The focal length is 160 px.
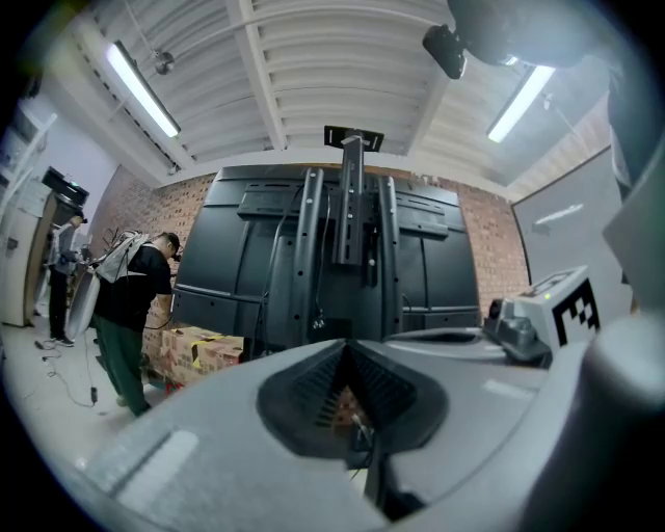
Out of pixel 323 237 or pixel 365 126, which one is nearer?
pixel 323 237

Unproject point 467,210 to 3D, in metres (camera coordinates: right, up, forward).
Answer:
(1.320, 0.547, 1.266)

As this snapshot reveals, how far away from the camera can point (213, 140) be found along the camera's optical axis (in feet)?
4.21

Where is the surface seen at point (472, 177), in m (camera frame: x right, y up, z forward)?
(1.687, 1.086, 1.427)

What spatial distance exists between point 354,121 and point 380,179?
1425mm

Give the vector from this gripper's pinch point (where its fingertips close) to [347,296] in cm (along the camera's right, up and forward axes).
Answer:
(2.1, -2.8, 28.1)

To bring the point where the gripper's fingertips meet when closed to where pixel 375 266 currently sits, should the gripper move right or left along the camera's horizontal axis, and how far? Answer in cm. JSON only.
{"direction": "right", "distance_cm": 9.9}

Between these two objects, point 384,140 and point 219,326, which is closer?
point 219,326

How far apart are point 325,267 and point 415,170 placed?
1594mm

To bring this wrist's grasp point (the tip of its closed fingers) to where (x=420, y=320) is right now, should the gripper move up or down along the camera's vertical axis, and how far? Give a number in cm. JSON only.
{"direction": "down", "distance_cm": 11.0}

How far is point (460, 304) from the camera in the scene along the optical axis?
0.44 metres

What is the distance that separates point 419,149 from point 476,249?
1219 mm

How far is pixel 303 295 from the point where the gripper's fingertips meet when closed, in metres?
0.20

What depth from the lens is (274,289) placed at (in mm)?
379

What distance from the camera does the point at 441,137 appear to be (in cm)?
122.2

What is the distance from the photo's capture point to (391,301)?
312 mm

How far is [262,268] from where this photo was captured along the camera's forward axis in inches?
16.61

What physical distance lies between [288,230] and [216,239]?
0.25m

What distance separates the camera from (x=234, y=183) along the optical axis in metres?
0.51

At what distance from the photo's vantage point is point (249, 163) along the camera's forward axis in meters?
1.38

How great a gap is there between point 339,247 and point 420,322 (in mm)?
318

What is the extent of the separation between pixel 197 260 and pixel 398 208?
650 mm

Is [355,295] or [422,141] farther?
[422,141]

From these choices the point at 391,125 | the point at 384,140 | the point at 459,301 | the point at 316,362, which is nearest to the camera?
the point at 316,362

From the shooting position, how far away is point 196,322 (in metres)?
0.34

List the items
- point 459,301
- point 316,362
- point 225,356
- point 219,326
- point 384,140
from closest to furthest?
point 316,362 → point 219,326 → point 459,301 → point 225,356 → point 384,140

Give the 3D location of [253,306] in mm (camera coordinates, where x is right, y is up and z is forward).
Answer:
(-218, -109, 378)
